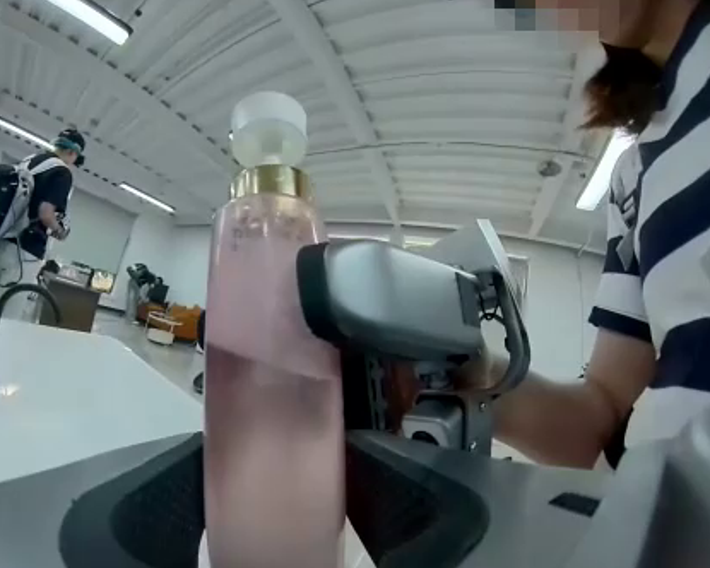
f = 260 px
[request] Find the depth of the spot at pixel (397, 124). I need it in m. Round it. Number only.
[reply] 2.1
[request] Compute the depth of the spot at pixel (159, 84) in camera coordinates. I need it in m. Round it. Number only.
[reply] 1.7
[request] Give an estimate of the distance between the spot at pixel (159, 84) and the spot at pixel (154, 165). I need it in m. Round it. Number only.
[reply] 1.9
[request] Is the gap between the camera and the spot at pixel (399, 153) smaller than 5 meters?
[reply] yes
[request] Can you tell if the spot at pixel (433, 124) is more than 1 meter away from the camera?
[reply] yes
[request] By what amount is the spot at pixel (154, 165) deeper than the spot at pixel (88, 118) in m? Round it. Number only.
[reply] 1.2
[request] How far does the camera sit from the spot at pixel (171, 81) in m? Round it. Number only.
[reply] 1.7
